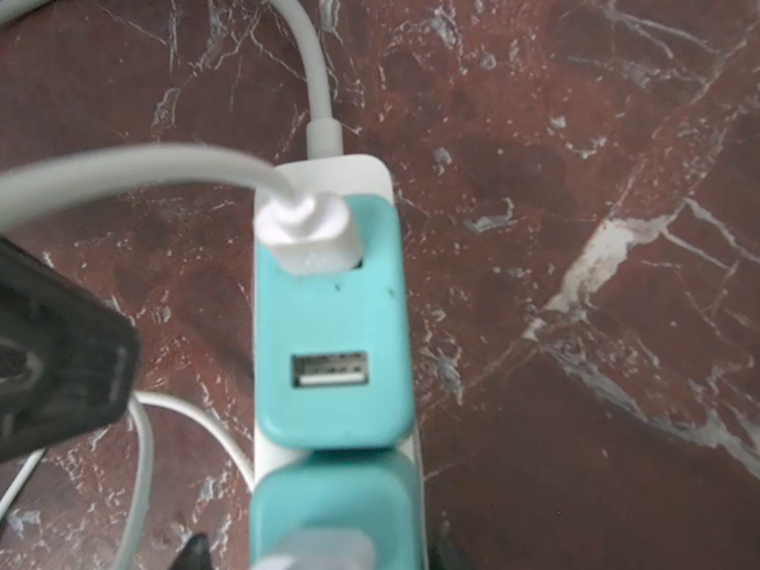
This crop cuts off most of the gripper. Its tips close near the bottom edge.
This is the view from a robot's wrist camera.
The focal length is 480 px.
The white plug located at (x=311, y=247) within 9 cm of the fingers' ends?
Yes
